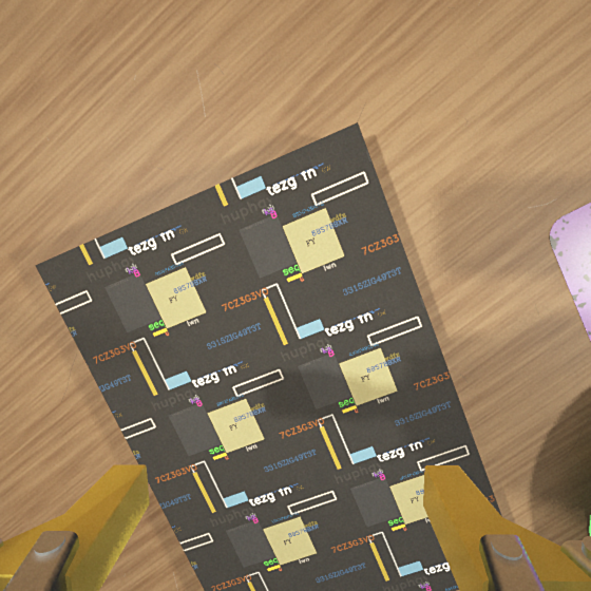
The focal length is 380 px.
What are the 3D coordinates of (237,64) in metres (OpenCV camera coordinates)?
(-0.028, -0.111, 0.183)

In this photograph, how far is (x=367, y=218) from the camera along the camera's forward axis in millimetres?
166

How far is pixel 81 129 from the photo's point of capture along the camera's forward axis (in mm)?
190

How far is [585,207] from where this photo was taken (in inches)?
7.37

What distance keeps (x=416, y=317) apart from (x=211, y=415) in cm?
10.8

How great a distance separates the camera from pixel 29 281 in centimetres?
20.5

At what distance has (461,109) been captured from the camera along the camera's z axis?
0.597 ft

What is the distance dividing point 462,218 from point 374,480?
137mm

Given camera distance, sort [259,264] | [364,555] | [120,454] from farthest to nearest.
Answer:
[120,454] → [364,555] → [259,264]

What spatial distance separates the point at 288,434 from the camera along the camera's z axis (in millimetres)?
185

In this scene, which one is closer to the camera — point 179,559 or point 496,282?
point 496,282

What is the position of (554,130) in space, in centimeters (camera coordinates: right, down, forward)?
(12.4, -7.9, 18.2)

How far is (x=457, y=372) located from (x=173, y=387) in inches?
5.80

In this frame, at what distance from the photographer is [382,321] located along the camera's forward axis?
0.174m

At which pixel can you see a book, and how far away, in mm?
(277, 375), 180 mm

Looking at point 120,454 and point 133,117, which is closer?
point 133,117

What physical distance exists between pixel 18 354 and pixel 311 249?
0.578 ft

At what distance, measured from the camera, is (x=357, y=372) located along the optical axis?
7.02 inches
